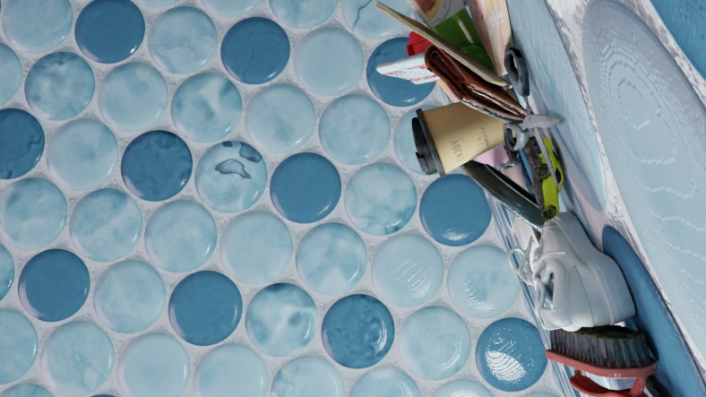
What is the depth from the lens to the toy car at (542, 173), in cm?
88.4
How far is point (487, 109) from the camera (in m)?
1.226
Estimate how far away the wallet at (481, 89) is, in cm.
98.0
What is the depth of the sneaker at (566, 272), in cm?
86.2
